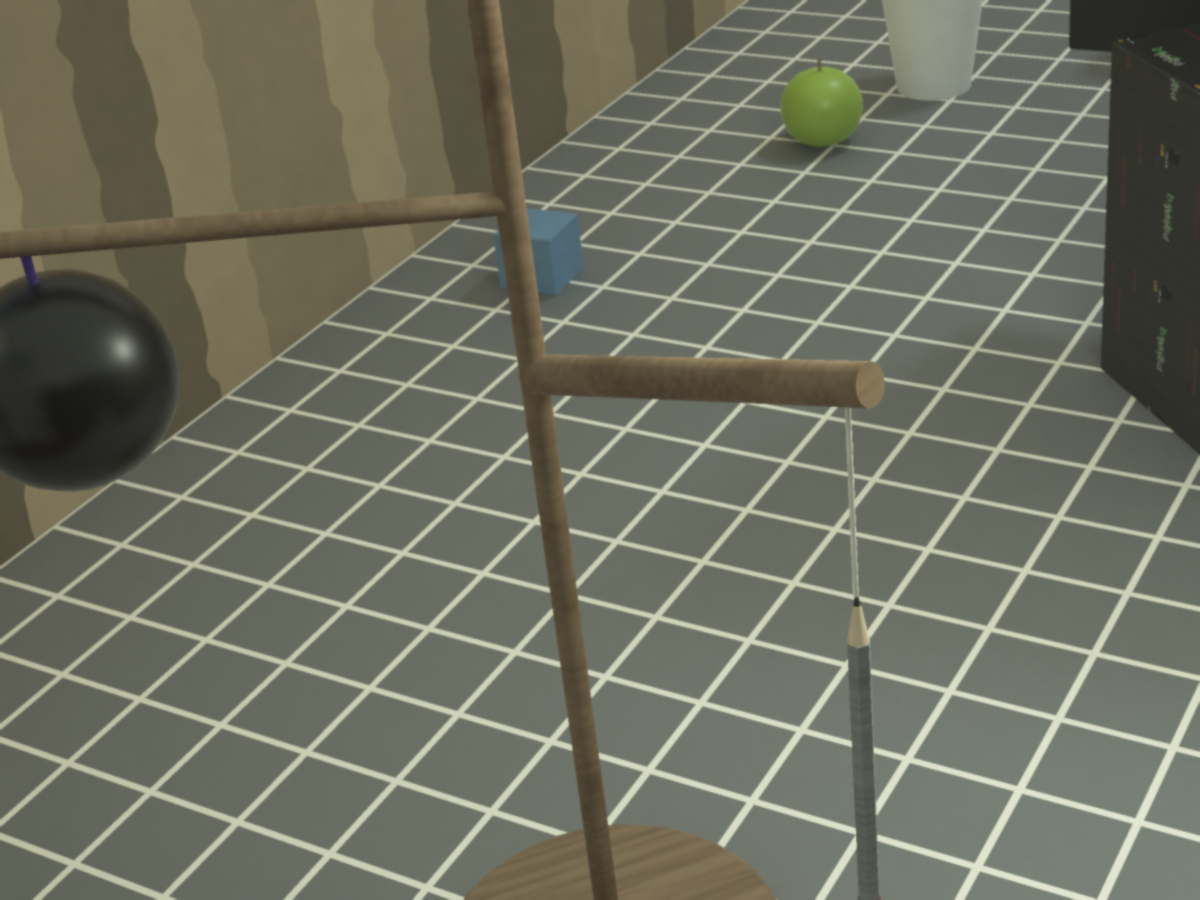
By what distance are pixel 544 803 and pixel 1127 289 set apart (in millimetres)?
454

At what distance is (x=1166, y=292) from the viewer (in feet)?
3.436

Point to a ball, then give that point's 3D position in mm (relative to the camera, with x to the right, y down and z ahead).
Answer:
(81, 380), at (-148, -20, 561)

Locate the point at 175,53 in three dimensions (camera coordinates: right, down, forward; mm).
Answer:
(-243, -227, 1129)

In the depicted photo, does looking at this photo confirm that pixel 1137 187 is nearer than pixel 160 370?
No

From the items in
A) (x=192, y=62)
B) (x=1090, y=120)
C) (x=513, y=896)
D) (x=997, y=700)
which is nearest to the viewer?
(x=513, y=896)

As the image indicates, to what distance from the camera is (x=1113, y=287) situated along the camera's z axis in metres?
1.103

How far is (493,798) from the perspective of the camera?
0.878 metres

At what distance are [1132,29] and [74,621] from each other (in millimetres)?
685

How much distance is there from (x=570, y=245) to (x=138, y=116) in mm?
310

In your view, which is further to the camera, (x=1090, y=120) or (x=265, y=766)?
(x=1090, y=120)

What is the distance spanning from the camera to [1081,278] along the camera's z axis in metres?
1.240

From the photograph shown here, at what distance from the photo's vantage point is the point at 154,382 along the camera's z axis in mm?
577

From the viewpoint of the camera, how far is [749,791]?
2.838 feet

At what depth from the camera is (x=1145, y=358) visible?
3.567 feet

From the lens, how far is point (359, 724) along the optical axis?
0.933m

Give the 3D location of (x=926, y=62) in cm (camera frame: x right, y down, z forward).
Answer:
(24.7, -29.3, 149.3)

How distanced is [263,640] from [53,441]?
445 millimetres
